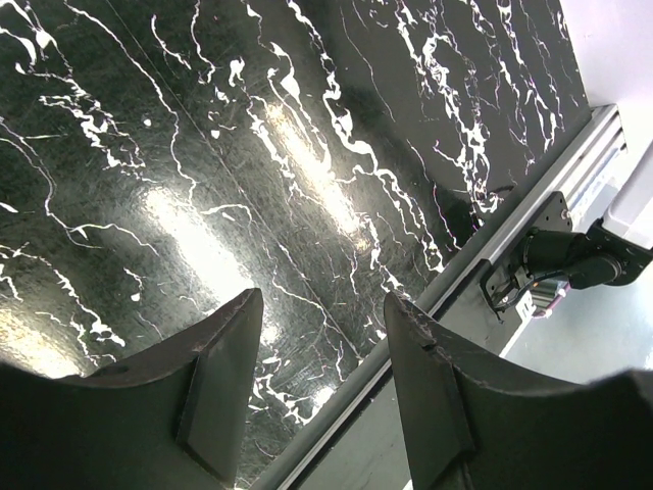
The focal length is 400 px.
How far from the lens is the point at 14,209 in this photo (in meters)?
0.25

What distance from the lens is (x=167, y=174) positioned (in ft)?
0.96

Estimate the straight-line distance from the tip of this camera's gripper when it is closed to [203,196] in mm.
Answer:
194

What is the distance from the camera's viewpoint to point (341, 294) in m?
0.38

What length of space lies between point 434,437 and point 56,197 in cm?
27.6

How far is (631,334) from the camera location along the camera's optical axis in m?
0.73

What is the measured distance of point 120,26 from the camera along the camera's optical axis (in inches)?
10.57

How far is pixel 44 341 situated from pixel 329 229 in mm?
233

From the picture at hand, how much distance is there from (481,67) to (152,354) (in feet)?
1.61

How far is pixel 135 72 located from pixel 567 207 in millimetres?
562

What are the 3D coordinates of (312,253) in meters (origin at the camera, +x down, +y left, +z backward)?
(0.004, 0.014, -0.364)

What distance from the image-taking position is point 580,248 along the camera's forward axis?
1.475 ft

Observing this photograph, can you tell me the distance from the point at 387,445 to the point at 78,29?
1.498 feet

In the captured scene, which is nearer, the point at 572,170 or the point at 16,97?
the point at 16,97

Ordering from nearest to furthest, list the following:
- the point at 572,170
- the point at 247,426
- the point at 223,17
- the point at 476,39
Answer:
the point at 223,17
the point at 247,426
the point at 476,39
the point at 572,170

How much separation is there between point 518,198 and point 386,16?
0.29 metres

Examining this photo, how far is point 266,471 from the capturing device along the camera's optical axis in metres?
0.36

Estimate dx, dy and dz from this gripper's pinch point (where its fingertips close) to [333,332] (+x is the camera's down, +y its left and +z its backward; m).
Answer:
(0.061, -0.007, -0.234)

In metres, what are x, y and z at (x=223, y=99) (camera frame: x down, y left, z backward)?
(-0.117, 0.081, -0.309)

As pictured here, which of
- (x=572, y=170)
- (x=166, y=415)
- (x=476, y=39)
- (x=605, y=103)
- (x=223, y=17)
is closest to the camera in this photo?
(x=166, y=415)

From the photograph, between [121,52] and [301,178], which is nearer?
[121,52]

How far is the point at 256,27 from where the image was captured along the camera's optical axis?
1.043 feet

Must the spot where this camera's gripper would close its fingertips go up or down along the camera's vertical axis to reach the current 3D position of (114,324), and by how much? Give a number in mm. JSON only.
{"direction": "down", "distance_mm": 35}

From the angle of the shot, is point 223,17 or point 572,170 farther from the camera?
point 572,170

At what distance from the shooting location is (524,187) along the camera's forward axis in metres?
0.52

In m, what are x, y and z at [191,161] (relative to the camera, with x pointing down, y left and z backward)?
(-0.066, 0.104, -0.301)

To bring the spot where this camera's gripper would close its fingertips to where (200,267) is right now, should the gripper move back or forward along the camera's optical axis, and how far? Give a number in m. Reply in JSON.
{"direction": "forward", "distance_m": 0.163}
